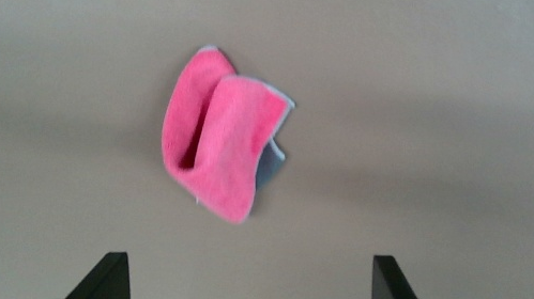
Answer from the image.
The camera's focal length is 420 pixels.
In this image, is the towel at pixel x=226, y=116 less than 400 millimeters from the tips of the fingers?
Yes
